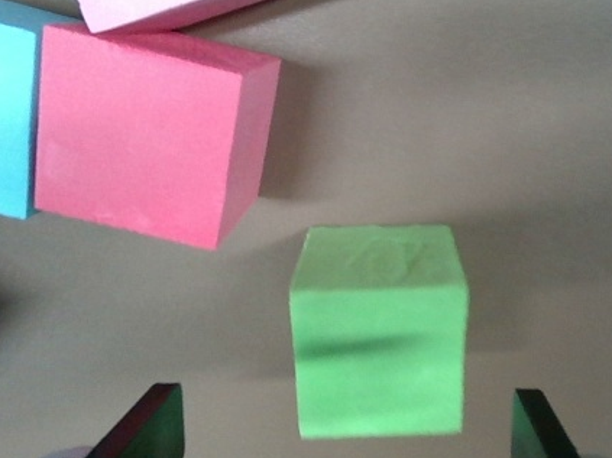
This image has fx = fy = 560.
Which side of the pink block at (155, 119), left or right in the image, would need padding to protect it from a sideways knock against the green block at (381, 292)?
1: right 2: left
1: right
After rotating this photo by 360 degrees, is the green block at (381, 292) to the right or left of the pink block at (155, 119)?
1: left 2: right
2: right
